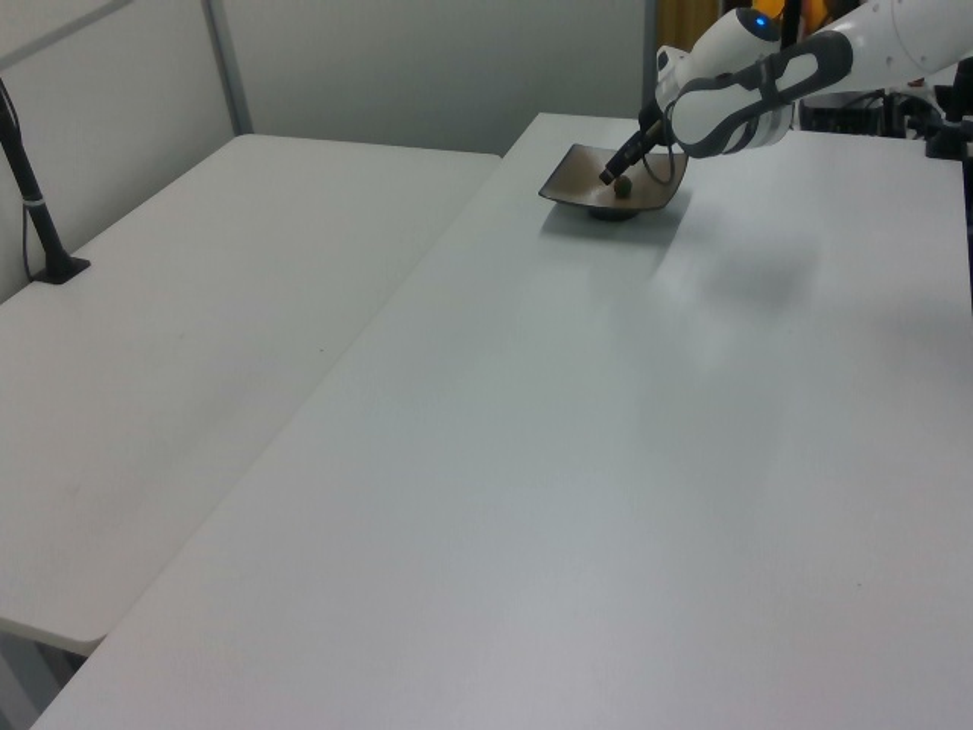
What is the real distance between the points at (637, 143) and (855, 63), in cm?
40.3
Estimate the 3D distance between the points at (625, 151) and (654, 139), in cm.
4.6
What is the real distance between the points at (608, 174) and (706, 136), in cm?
30.2
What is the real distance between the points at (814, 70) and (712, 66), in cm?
20.5
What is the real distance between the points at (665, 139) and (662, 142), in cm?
0.8
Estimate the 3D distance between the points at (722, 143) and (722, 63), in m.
0.129
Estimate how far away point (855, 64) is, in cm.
106.8
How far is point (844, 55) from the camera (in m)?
1.066
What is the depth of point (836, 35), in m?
1.069
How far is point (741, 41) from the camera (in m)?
1.227
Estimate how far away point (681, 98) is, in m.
1.219
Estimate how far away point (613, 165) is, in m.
1.456
